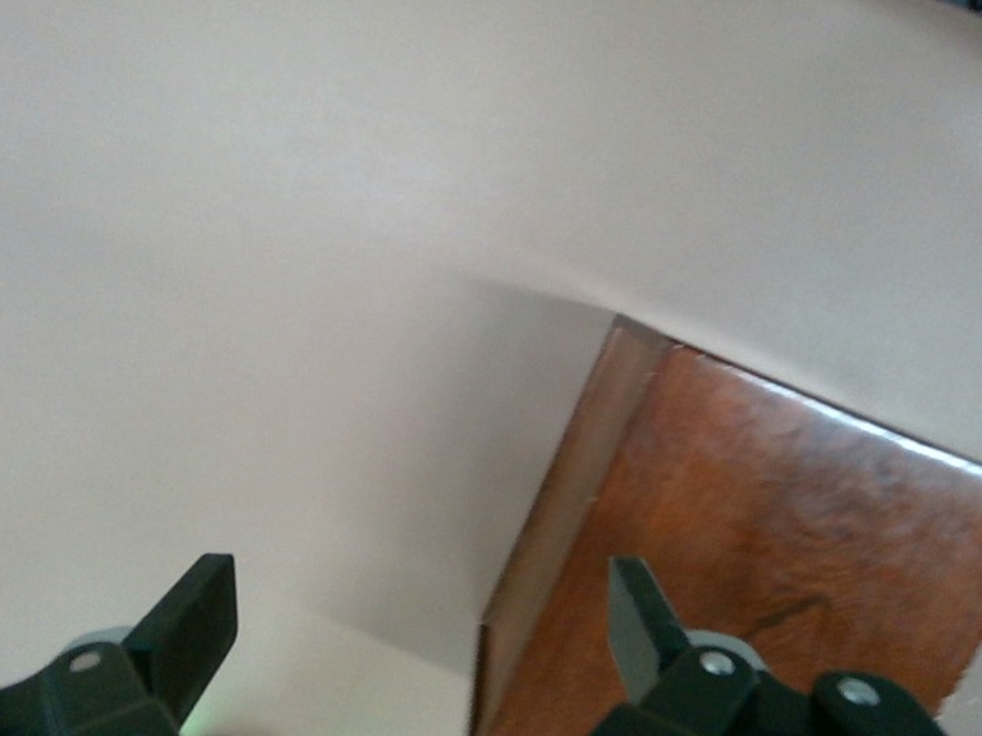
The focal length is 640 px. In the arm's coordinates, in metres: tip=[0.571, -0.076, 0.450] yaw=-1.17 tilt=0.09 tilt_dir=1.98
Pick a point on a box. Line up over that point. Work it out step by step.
Box: at (751, 554)
Spot straight below the gripper: (495, 371)
Error right in the image ≈ 0.169 m
Error up in the image ≈ -0.093 m
Image right, in the arm's axes = (cos(yaw), sin(yaw)) = (cos(-1.17), sin(-1.17)) = (0.390, -0.921)
Image up, in the arm's axes = (-sin(yaw), cos(yaw)) = (0.921, 0.390)
Move = error right · image right + error up · image up = 0.169 · (0.390, -0.921) + (-0.093) · (0.921, 0.390) = (-0.020, -0.192) m
Target = tip + move = (0.571, -0.076) + (-0.020, -0.192) = (0.551, -0.268) m
Length of the move = √((-0.020)² + (-0.192)²) = 0.193 m
Already lined up (within 0.02 m)? 0.193 ≥ 0.02, so no
